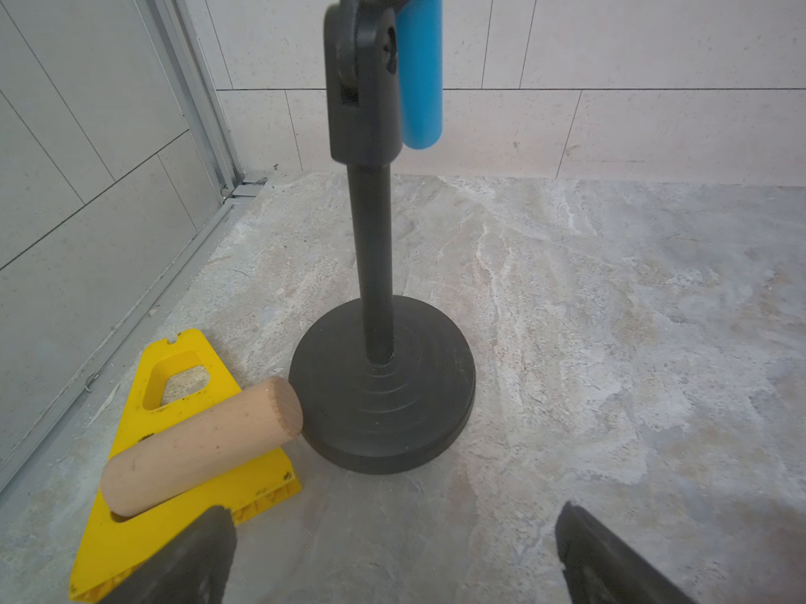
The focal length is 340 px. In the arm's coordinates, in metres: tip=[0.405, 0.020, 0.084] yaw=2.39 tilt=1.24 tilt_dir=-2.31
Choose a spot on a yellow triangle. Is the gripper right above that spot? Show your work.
Yellow triangle: pixel (133, 548)
Spot straight below the gripper: (402, 572)
Offset right in the picture ≈ -0.112 m
Offset up in the picture ≈ 0.006 m
Picture right, in the arm's axes = (cos(yaw), sin(yaw)) = (cos(2.39), sin(2.39)) = (-0.731, 0.683)
Picture up, in the arm's axes = (-sin(yaw), cos(yaw)) = (-0.683, -0.731)
Move = offset right × picture right + offset up × picture up = -0.112 × (-0.731, 0.683) + 0.006 × (-0.683, -0.731) = (0.078, -0.081) m
Target = tip + move = (0.405, 0.020) + (0.078, -0.081) = (0.483, -0.061) m
Length of the move = √(0.078² + (-0.081)²) = 0.112 m
Lined up (within 0.02 m)? 0.112 ≥ 0.02, so no
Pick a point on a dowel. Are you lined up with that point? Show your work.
Dowel: pixel (202, 445)
Spot straight below the gripper: (402, 572)
Offset right in the picture ≈ -0.083 m
Offset up in the picture ≈ 0.036 m
Picture right, in the arm's axes = (cos(yaw), sin(yaw)) = (cos(2.39), sin(2.39)) = (-0.731, 0.683)
Picture up, in the arm's axes = (-sin(yaw), cos(yaw)) = (-0.683, -0.731)
Move = offset right × picture right + offset up × picture up = -0.083 × (-0.731, 0.683) + 0.036 × (-0.683, -0.731) = (0.036, -0.083) m
Target = tip + move = (0.405, 0.020) + (0.036, -0.083) = (0.441, -0.063) m
Length of the move = √(0.036² + (-0.083)²) = 0.090 m
Lined up (within 0.02 m)? 0.090 ≥ 0.02, so no
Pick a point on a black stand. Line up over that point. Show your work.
Black stand: pixel (381, 404)
Spot straight below the gripper: (402, 572)
Offset right in the picture ≈ -0.009 m
Offset up in the picture ≈ 0.064 m
Picture right, in the arm's axes = (cos(yaw), sin(yaw)) = (cos(2.39), sin(2.39)) = (-0.731, 0.683)
Picture up, in the arm's axes = (-sin(yaw), cos(yaw)) = (-0.683, -0.731)
Move = offset right × picture right + offset up × picture up = -0.009 × (-0.731, 0.683) + 0.064 × (-0.683, -0.731) = (-0.037, -0.053) m
Target = tip + move = (0.405, 0.020) + (-0.037, -0.053) = (0.368, -0.033) m
Length of the move = √((-0.037)² + (-0.053)²) = 0.065 m
Lined up already (within 0.02 m)? 0.065 ≥ 0.02, so no
